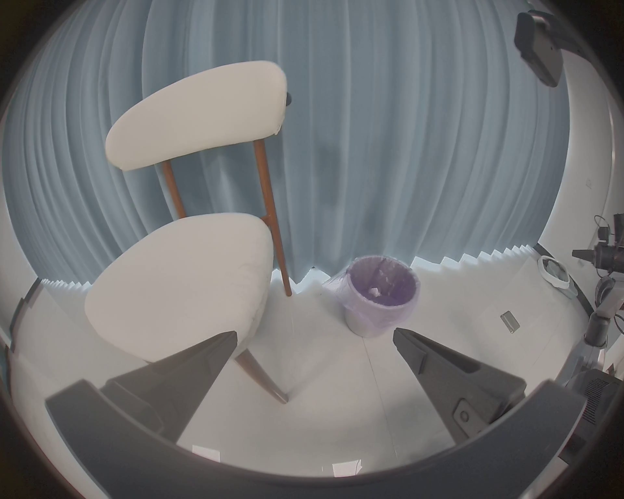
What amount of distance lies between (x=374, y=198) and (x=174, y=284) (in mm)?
676

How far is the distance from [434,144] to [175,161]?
3.030 ft

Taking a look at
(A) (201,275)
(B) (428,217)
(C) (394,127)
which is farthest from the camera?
(B) (428,217)

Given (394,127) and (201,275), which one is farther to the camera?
(394,127)

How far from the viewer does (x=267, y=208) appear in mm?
470

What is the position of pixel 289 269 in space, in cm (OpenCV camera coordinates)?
(-9.4, 8.2, 72.6)

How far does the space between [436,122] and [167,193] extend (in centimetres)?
99.2

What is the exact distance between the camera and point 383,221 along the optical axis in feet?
2.187

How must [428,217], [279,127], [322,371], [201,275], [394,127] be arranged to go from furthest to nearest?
1. [428,217]
2. [322,371]
3. [394,127]
4. [279,127]
5. [201,275]

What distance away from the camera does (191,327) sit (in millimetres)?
157

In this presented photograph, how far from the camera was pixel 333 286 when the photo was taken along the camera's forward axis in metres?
0.791

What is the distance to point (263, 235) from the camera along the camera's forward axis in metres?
0.319

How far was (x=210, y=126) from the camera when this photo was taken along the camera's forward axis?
0.295 meters

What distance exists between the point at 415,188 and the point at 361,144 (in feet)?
1.056

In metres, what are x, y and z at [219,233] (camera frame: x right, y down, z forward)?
(-0.191, -0.035, 0.324)

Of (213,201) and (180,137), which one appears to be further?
(213,201)

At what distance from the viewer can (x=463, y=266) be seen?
2.798 feet

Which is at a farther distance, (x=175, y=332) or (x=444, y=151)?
(x=444, y=151)

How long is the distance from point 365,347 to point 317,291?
12.64 inches

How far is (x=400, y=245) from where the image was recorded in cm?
80.6

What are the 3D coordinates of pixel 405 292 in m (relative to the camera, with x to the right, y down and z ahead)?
(0.364, 0.165, 0.591)

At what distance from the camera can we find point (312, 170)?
0.551 metres

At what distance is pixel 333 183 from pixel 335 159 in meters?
0.078
